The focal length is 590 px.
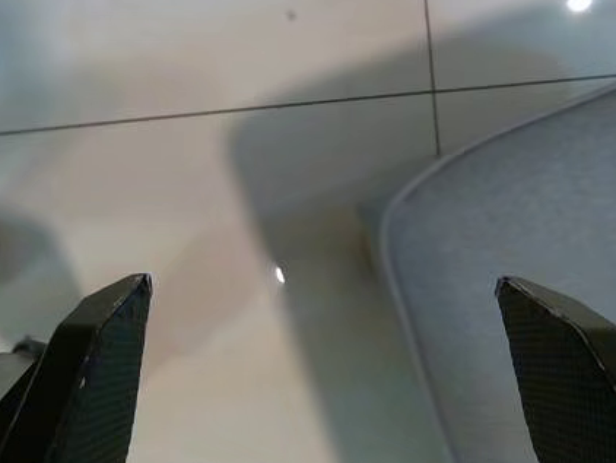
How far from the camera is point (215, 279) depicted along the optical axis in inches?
26.03

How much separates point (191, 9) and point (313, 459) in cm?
53.6

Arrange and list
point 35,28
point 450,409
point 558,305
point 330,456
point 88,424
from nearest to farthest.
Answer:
point 88,424 → point 558,305 → point 450,409 → point 35,28 → point 330,456

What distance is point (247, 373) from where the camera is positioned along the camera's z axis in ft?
2.232

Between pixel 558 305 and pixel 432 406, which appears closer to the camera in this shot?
pixel 558 305

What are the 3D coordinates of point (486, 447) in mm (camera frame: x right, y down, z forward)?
(111, 135, 377)

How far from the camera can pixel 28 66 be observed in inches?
23.23

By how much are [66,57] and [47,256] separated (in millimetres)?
210

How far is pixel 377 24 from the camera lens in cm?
67.1

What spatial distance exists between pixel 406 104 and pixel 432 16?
105 mm

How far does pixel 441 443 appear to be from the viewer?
38.0 centimetres

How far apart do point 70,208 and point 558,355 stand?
0.601 m

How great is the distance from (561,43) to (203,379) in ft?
1.982

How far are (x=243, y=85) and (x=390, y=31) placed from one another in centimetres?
18.4

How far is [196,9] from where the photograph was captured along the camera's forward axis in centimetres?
61.7

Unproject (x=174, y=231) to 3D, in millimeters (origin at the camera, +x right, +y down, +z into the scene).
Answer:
(-147, 0, 644)

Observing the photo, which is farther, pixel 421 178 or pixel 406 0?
pixel 406 0

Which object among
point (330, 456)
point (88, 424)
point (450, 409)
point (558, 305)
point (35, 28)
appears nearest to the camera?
point (88, 424)

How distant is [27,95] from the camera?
59.4 cm

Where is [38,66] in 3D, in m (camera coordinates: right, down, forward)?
(-0.278, -0.171, 0.592)

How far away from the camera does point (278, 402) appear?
0.694m

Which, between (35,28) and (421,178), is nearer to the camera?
(421,178)

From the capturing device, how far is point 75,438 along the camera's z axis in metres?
0.073
